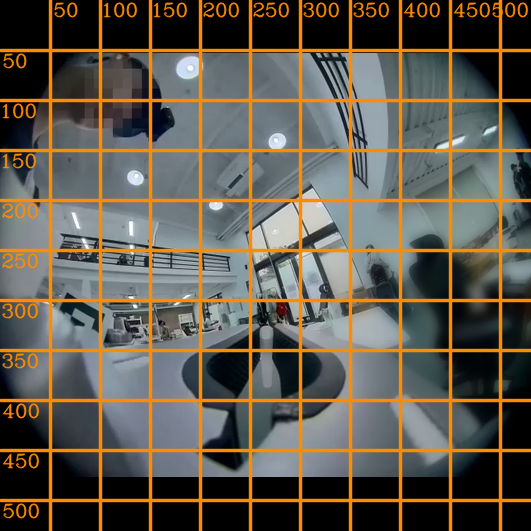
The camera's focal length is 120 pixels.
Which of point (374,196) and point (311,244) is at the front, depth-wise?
Point (374,196)
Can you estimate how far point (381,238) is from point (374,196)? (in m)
0.98 metres
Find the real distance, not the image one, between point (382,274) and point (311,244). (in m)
2.17 metres
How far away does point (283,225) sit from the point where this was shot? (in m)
4.20 metres
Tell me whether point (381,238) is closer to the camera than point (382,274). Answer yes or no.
No
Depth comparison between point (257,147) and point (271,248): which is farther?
Point (271,248)
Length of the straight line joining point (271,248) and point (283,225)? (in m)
0.96 metres
